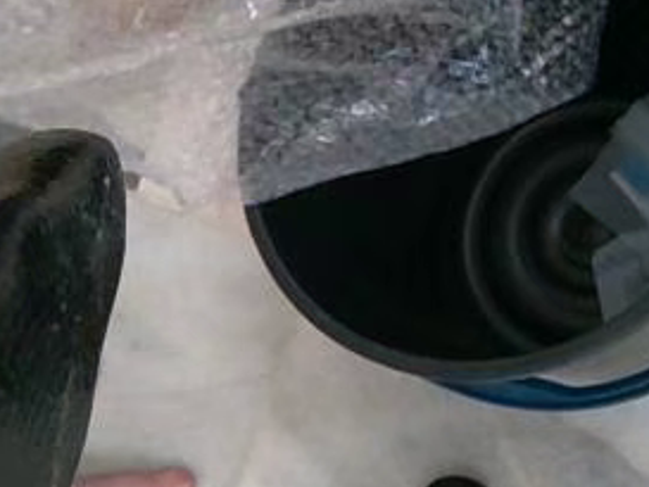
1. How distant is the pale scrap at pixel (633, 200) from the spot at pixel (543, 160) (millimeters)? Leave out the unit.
80
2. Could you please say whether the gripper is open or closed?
It appears to be open
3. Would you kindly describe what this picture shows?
A dark round container, partly covered by clear plastic wrapping and with some greyish pieces inside, sits on a pale floor, with a dark object at the left edge and part of someone's skin at the bottom.
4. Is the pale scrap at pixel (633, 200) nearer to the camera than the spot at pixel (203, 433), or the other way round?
pale scrap at pixel (633, 200)
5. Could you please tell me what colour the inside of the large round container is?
Black or very dark grey
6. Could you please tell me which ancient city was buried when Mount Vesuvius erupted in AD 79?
Pompeii was buried by the eruption, along with nearby towns such as Herculaneum.
